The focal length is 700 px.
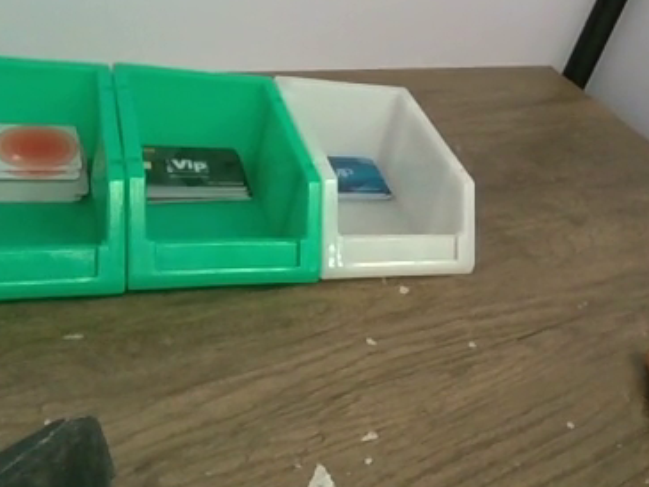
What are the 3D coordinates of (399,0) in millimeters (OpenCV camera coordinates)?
(84, -274, 769)

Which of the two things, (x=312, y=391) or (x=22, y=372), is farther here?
(x=312, y=391)

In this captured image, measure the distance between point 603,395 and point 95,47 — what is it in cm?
52.6

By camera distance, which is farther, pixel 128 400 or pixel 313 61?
pixel 313 61

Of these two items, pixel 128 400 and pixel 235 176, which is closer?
pixel 128 400

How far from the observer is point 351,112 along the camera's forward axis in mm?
602

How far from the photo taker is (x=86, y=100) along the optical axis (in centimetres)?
52.3

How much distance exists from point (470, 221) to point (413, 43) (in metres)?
0.382

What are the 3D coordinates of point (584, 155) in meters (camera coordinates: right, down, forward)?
(0.298, -0.101, 0.768)

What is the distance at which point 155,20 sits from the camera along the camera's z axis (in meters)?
0.661

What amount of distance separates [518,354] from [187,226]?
0.255 m

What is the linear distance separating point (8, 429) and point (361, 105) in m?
0.361

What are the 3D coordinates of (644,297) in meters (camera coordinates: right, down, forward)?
(0.279, 0.048, 0.580)

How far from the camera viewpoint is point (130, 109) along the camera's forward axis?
48.1cm

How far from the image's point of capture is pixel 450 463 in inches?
16.29

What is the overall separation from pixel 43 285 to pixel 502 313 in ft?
1.030

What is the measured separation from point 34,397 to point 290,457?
139 millimetres

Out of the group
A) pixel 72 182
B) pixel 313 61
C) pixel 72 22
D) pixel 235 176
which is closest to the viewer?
pixel 72 182

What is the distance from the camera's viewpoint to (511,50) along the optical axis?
2.974 feet

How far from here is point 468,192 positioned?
0.513 metres

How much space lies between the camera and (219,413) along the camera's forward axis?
410 millimetres

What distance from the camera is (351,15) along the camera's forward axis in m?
0.754

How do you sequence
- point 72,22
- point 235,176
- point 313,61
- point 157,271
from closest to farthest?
point 157,271 → point 235,176 → point 72,22 → point 313,61
